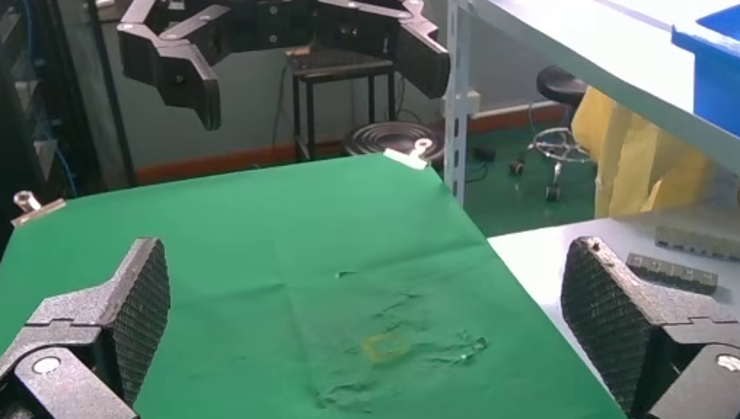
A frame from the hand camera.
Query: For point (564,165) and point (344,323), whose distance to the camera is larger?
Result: That would be point (564,165).
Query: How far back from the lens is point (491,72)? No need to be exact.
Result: 2.44m from the camera.
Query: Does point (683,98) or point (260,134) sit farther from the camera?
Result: That would be point (260,134).
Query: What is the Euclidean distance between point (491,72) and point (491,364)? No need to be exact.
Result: About 2.00m apart.
